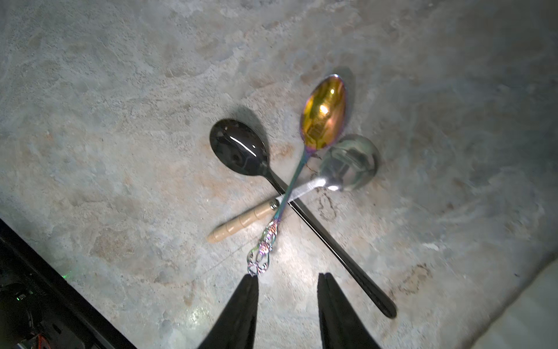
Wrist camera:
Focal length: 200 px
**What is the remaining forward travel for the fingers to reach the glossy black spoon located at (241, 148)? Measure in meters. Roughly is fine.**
roughly 0.09 m

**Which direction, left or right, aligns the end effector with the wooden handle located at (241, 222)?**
left

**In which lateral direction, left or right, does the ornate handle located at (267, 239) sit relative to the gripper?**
left

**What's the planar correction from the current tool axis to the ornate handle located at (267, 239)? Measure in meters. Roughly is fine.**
0.02 m to the left and 0.04 m down

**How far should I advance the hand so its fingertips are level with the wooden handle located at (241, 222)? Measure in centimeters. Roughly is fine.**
roughly 8 cm

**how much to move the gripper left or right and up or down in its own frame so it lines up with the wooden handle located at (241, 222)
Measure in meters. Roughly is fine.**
0.04 m to the left and 0.03 m down

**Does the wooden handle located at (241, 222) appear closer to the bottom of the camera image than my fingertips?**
no

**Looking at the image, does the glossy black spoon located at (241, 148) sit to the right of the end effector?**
no

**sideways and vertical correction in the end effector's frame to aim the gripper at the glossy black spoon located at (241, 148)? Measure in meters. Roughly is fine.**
0.04 m to the left and 0.03 m up

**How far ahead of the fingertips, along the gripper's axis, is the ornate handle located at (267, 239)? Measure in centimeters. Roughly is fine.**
roughly 7 cm

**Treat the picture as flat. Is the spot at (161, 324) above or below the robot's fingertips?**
below

